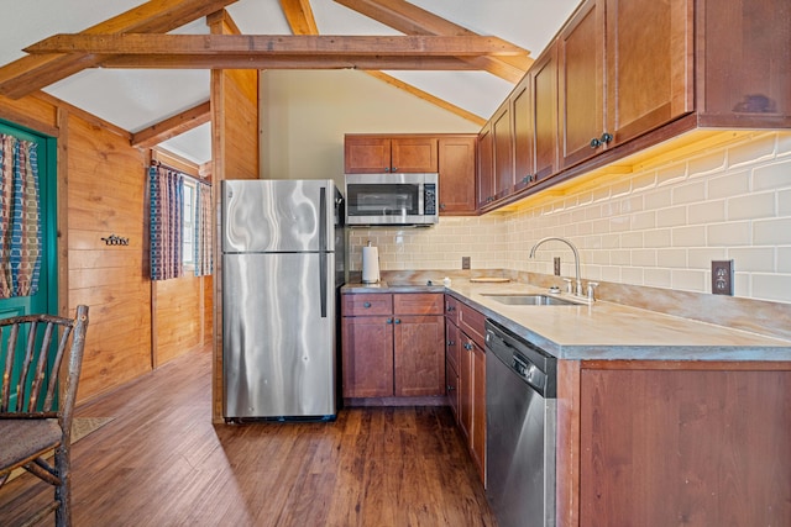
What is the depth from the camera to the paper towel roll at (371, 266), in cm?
323.8
